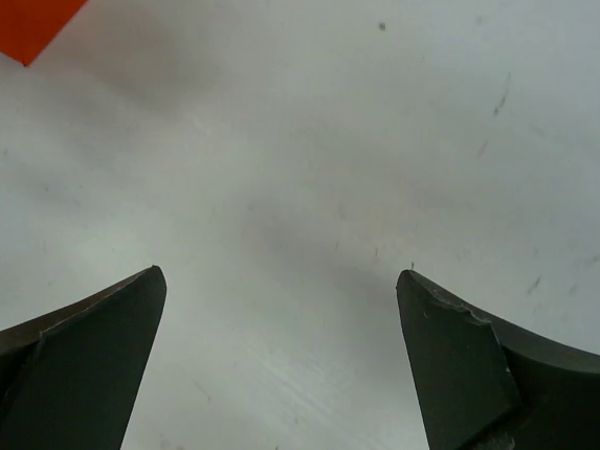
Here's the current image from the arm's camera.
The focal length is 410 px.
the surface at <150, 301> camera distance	0.135 metres
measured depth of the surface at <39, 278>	0.376 metres
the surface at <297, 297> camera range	0.319 metres
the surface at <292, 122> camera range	0.340 metres
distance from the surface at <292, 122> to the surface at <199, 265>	0.141 metres
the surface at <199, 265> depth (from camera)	0.341 metres
